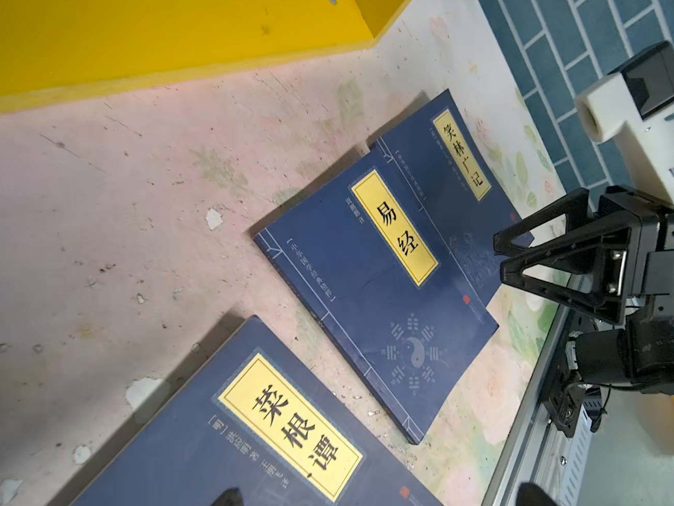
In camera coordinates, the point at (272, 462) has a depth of 0.18 m.
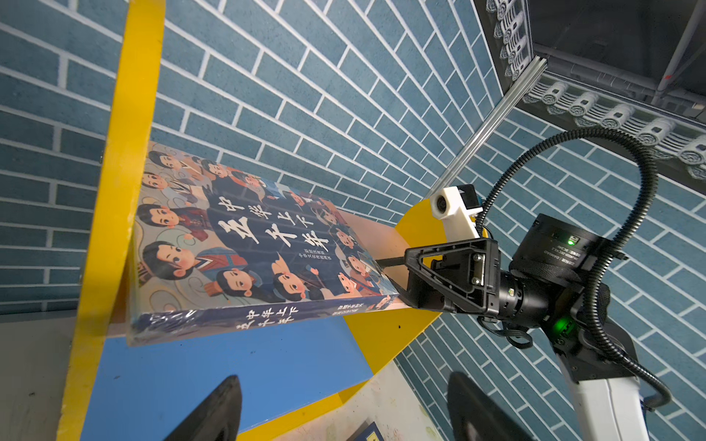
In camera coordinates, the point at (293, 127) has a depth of 0.47 m.
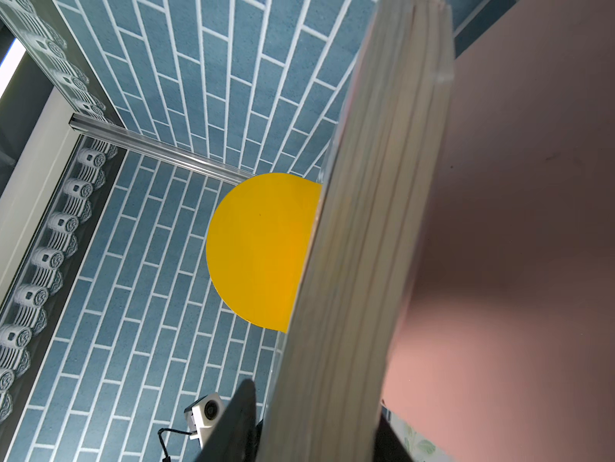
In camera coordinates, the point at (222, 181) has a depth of 0.71 m.
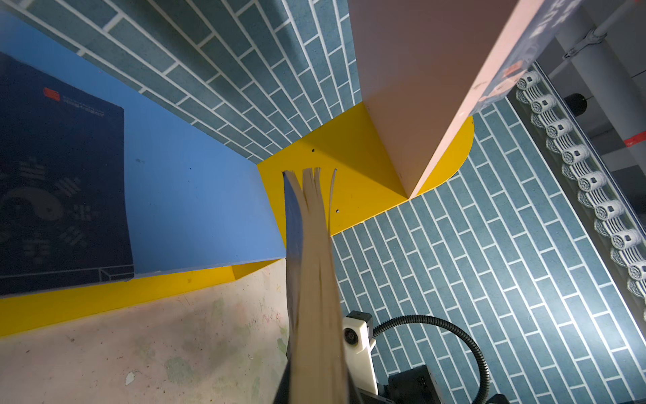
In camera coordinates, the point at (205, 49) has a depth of 0.40 m.
